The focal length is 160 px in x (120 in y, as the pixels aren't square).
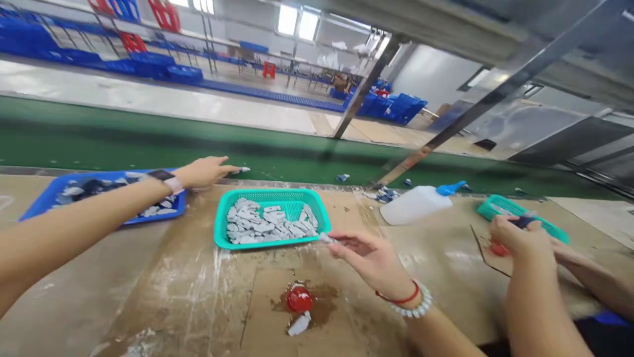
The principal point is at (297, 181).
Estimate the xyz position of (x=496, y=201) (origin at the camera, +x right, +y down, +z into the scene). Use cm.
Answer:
(73.8, 9.8, 58.8)

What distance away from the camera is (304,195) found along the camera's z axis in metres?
0.40

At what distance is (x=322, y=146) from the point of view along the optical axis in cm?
76.8

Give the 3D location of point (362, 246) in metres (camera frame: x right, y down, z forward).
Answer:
(0.095, 0.129, 0.236)

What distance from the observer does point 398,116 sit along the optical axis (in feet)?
12.04

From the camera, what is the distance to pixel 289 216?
375 millimetres

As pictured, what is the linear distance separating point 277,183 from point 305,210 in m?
0.13

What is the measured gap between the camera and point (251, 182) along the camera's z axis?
0.43 m

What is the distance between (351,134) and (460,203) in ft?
2.06

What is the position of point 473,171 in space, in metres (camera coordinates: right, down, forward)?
(1.306, -0.104, 1.178)

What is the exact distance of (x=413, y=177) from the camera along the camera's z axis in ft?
3.16

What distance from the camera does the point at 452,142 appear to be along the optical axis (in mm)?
1119

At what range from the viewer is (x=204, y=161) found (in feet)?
1.14

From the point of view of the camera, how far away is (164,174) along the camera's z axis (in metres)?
0.26

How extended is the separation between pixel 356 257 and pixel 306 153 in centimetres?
61.7
